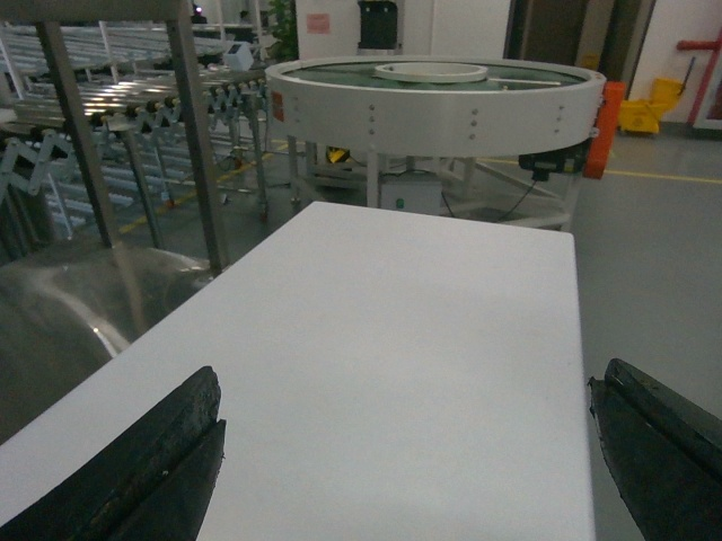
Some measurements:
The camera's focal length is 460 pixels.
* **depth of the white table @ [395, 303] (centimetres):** 60
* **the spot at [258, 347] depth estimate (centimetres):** 52
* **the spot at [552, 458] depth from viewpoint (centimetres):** 39
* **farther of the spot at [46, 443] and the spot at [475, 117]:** spot at [475, 117]
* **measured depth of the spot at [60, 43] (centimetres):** 111
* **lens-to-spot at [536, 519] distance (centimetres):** 34
